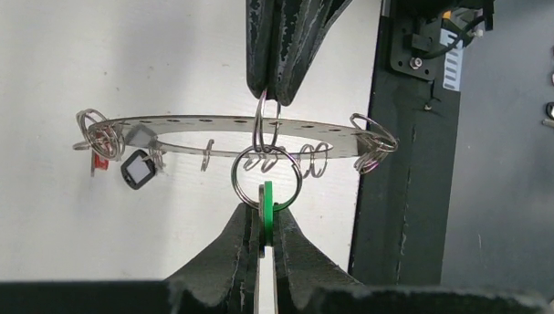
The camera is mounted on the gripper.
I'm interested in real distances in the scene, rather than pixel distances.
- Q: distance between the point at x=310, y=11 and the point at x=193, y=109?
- around 0.279 metres
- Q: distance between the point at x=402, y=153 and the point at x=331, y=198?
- around 0.107 metres
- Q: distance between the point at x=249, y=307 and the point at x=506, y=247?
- around 0.572 metres
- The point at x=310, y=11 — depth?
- around 0.110 metres
